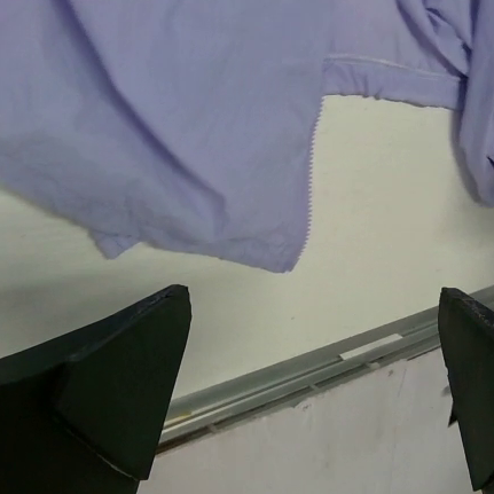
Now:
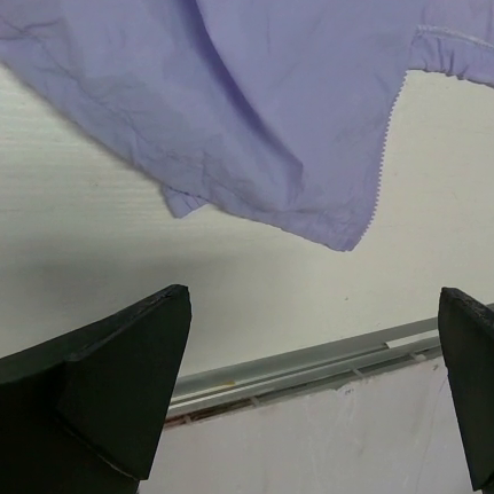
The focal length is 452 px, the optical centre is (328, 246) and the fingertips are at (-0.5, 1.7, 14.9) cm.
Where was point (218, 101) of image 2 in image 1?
[134, 146]
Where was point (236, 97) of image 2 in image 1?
[152, 141]
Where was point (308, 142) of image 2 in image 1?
[230, 175]
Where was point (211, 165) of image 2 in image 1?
[135, 207]
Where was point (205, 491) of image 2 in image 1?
out of view
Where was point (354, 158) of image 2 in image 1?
[280, 184]
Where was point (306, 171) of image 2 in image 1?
[229, 203]
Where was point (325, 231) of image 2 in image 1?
[262, 255]
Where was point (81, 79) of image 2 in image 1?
out of view
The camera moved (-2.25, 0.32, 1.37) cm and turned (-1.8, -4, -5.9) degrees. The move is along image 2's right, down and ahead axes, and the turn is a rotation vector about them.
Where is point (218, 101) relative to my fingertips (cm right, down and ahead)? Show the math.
Same point in image 1: (134, 146)
Lens distortion: small
Corrected for the turn = (134, 146) rotated by (1.8, 4, 5.9) degrees = (181, 116)
Parallax in x = 181 - 218 = -37 px
Pixels from centre = 181 - 328 = -147 px
Depth = (focal length × move right - pixels from centre × move ahead) / parallax = (452 × (-2.25) - (-147) × 1.37) / (-37) = (-1017 - (-201.39)) / (-37) = -815.61 / (-37) = 22.0 cm
Right of the camera = (x - centre x) × depth / focal length = (218 - 328) × 22.0 / 452 = -5.4 cm
Down from the camera = (y - centre y) × depth / focal length = (101 - 246) × 22.0 / 452 = -7.1 cm
Offset = (right, down, depth) - fingertips = (-5.4, -7.1, 22.0) - (-0.5, 1.7, 14.9) = (-4.9, -8.8, 7.1) cm
Between the fingers? no
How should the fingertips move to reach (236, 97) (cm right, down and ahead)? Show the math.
Same point in image 1: (152, 141)
Lens distortion: small
Corrected for the turn = (152, 141) rotated by (1.8, 4, 5.9) degrees = (198, 113)
Parallax in x = 198 - 236 = -38 px
Pixels from centre = 198 - 328 = -130 px
Depth = (focal length × move right - pixels from centre × move ahead) / parallax = (452 × (-2.25) - (-130) × 1.37) / (-38) = (-1017 - (-178.1)) / (-38) = -838.9 / (-38) = 22.1 cm
Right of the camera = (x - centre x) × depth / focal length = (236 - 328) × 22.1 / 452 = -4.5 cm
Down from the camera = (y - centre y) × depth / focal length = (97 - 246) × 22.1 / 452 = -7.3 cm
Offset = (right, down, depth) - fingertips = (-4.5, -7.3, 22.1) - (-0.5, 1.7, 14.9) = (-4.0, -9.0, 7.2) cm
Between the fingers? no
